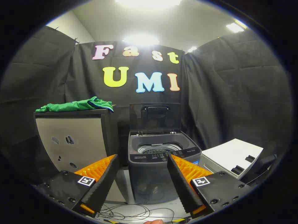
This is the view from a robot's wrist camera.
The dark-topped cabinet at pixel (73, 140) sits thirty centimetres from the camera.
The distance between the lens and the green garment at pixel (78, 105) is twenty-nine centimetres.
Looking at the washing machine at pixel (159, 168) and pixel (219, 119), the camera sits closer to the washing machine at pixel (159, 168).
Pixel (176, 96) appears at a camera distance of one hundred thirty-three centimetres.
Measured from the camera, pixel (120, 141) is one hundred eleven centimetres away.
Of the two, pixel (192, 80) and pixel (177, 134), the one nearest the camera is pixel (177, 134).
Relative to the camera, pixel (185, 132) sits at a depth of one hundred thirty-six centimetres.
